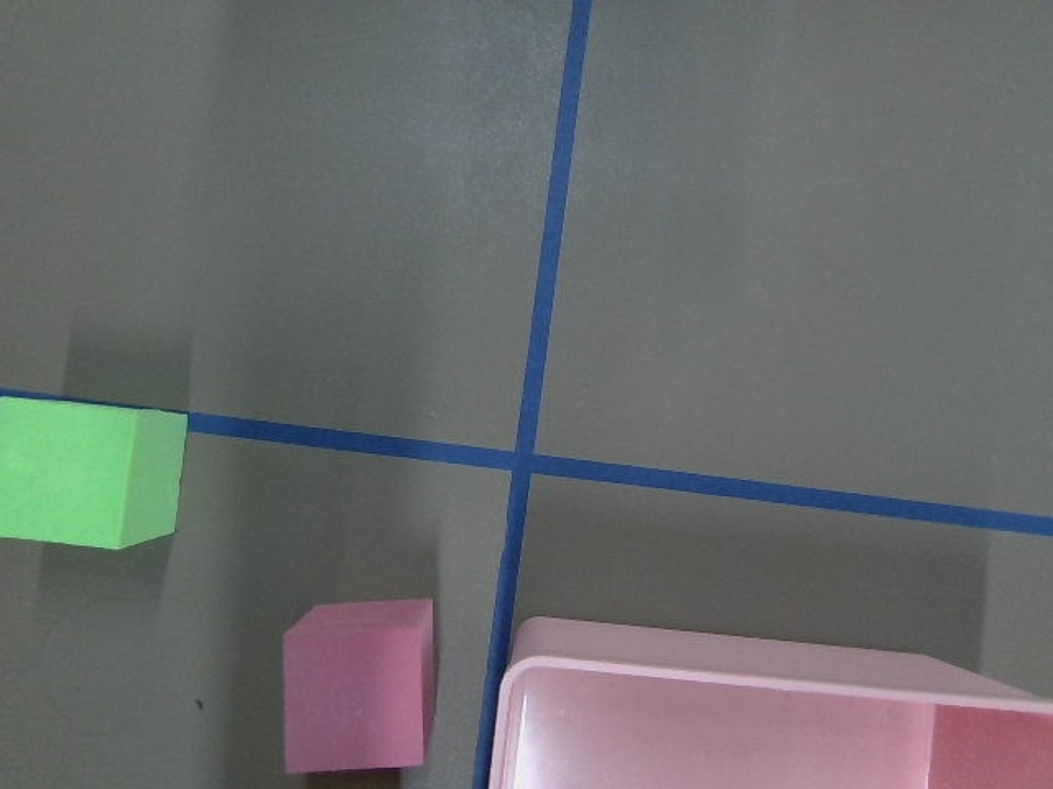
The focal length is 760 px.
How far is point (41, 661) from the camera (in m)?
0.384
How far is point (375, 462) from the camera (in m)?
0.395
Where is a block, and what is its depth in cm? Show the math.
Location: (89, 472)
Edge pixels: (81, 544), (94, 405)
Size in the image = √((94 − 81)² + (544 − 405)²) = 140 px
Physical size ≈ 6.0 cm
Depth = focal length × physical size ÷ size in the image = 760 × 6.0 ÷ 140 = 32.6 cm
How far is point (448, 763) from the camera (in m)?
0.391
